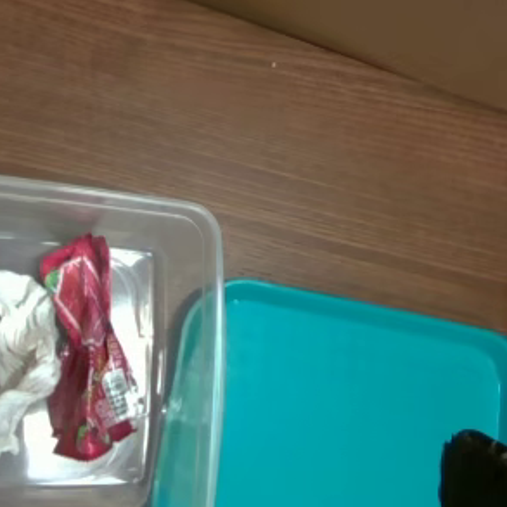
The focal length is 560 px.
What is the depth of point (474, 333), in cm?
46.5
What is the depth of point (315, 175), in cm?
46.1
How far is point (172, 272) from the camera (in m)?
0.404
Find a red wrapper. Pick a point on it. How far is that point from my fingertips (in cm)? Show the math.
Where the fingertips would meet: at (172, 453), depth ≈ 9.5 cm
Red wrapper: at (92, 402), depth ≈ 34.3 cm
Forward = object depth - fingertip depth = 34.3 - 9.5 = 24.8 cm
Right of the fingertips ≈ -5.1 cm
Down from the fingertips ≈ 5.7 cm
Total distance = √(forward² + right² + down²) = √(24.8² + (-5.1)² + 5.7²) = 26.0 cm
